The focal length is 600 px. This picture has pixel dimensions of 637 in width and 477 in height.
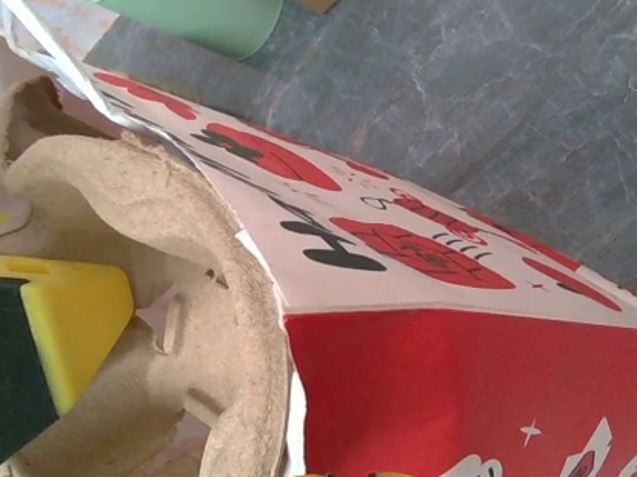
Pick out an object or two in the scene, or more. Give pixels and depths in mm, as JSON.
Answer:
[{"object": "carrier", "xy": [159, 371], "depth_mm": 180}]

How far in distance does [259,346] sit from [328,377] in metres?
0.014

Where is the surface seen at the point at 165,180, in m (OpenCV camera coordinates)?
(-0.029, -0.011, 0.116)

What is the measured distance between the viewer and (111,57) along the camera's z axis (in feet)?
2.578

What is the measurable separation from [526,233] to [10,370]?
0.917 feet

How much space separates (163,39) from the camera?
68.8cm

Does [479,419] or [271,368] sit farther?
[479,419]

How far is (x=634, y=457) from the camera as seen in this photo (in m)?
0.232

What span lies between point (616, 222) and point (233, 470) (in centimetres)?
26.1

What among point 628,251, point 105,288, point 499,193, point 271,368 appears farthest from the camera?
point 499,193

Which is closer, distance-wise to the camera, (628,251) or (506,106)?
(628,251)

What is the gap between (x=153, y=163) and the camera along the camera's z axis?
0.119 metres

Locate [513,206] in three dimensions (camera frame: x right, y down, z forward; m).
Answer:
(0.114, -0.018, 0.349)

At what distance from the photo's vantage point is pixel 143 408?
0.593ft

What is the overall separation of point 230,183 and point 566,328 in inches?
3.74

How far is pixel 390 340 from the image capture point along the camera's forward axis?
107 mm

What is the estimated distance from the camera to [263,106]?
0.537 metres

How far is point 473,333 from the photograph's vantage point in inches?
4.84
